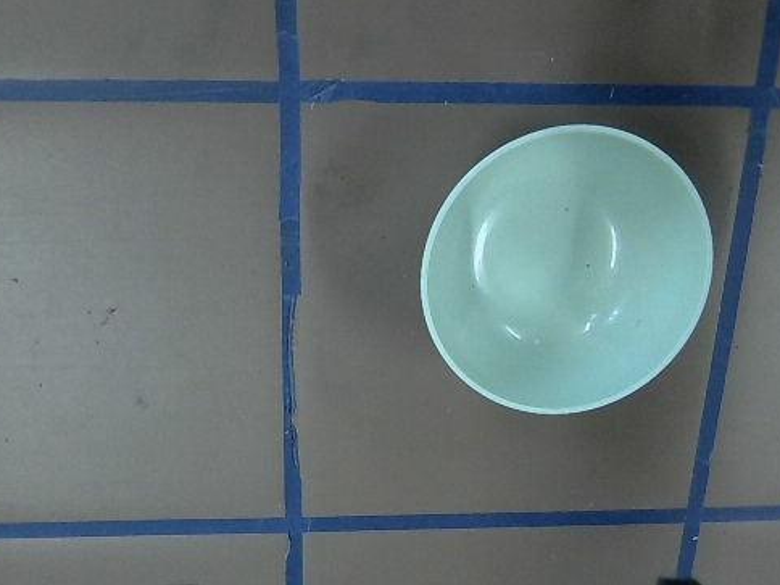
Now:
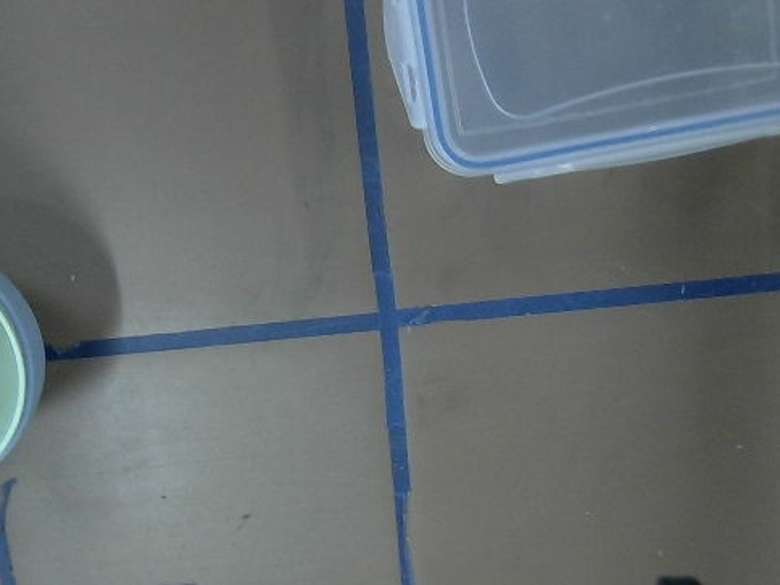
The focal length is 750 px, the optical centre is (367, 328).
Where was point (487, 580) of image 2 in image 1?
[373, 399]
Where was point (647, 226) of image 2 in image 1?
[583, 14]
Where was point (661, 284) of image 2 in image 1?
[590, 83]
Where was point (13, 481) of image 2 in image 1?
out of view
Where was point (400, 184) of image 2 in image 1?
out of view
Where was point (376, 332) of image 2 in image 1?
[274, 105]
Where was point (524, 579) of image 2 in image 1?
[412, 399]
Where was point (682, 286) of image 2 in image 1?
[612, 87]
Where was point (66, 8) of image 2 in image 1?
out of view
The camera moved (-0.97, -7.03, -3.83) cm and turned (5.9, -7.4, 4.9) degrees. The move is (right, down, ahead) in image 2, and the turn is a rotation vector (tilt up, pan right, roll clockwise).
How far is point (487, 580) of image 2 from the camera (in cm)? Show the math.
In image 1: (373, 399)
Lens distortion: small
With the camera's turn undone = (373, 399) rotated by (-5.9, 7.4, -4.9) degrees = (481, 474)
Disparity in y = 474 − 580 = -106 px
Pixels from centre = 474 − 328 = 146 px
Depth = (focal length × move down − pixels from centre × move ahead) ÷ disparity = (750 × (-7.03) − 146 × (-3.83)) ÷ (-106) = (-5272.5 − (-559.18)) ÷ (-106) = -4713.32 ÷ (-106) = 44.5 cm
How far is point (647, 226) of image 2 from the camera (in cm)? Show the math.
In image 1: (583, 14)
Lens distortion: small
With the camera's turn undone = (583, 14) rotated by (-5.9, 7.4, -4.9) degrees = (657, 69)
Disparity in y = 69 − 226 = -157 px
Pixels from centre = 69 − 328 = -259 px
Depth = (focal length × move down − pixels from centre × move ahead) ÷ disparity = (750 × (-7.03) − (-259) × (-3.83)) ÷ (-157) = (-5272.5 − 991.97) ÷ (-157) = -6264.47 ÷ (-157) = 39.9 cm
